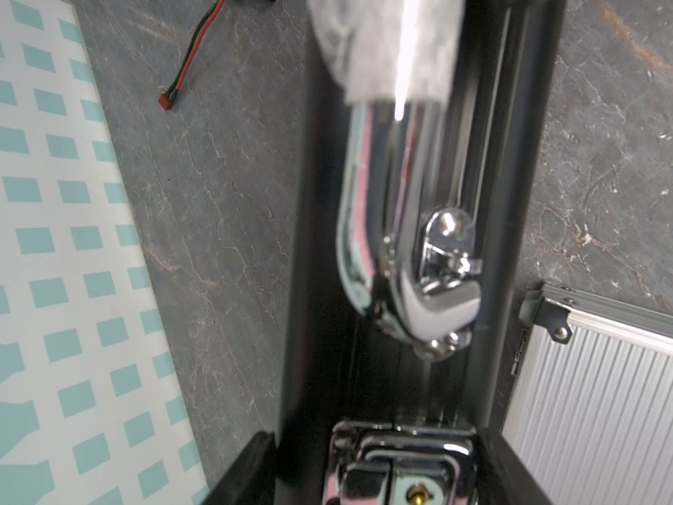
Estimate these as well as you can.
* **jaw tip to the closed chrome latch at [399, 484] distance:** 2cm
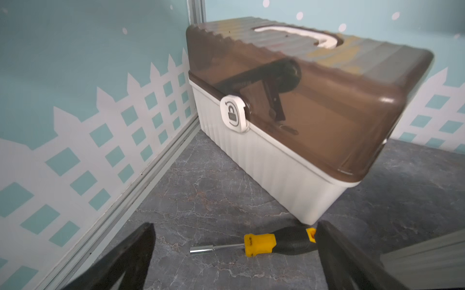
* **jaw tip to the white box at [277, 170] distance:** 16cm
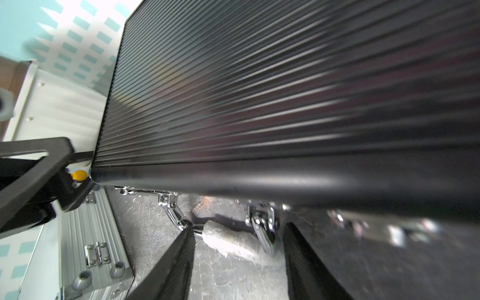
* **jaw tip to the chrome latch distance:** 2cm
